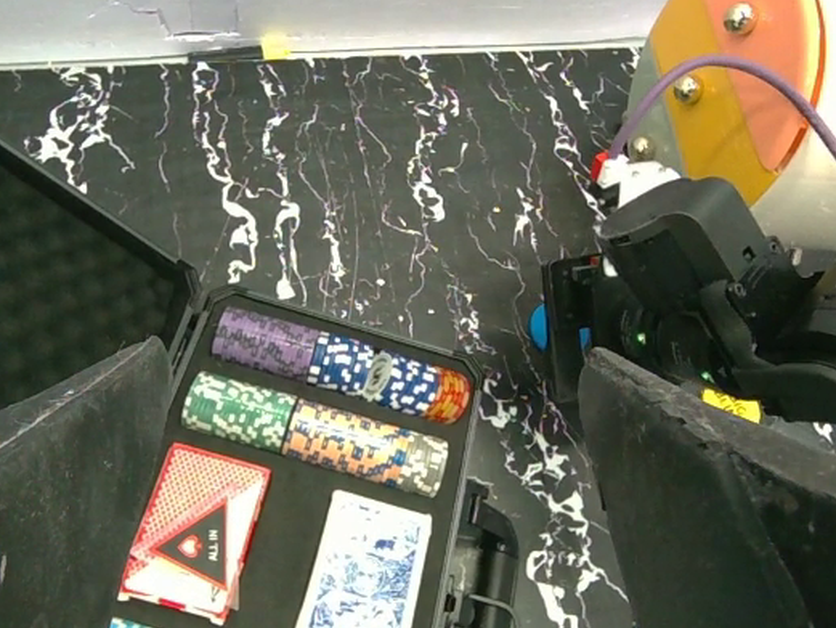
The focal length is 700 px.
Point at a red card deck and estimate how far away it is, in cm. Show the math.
Pixel: (186, 553)
Endpoints: (174, 607), (215, 454)
Size in pixels = √((215 − 174)² + (607 − 454)²) = 158 px
Actual size ≈ 8.9 cm
Distance from the camera = focal length × actual size / size in pixels = 700 × 8.9 / 158 = 39.4 cm
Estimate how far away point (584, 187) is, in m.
0.668
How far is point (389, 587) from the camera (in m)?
0.420
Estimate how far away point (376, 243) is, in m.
0.603
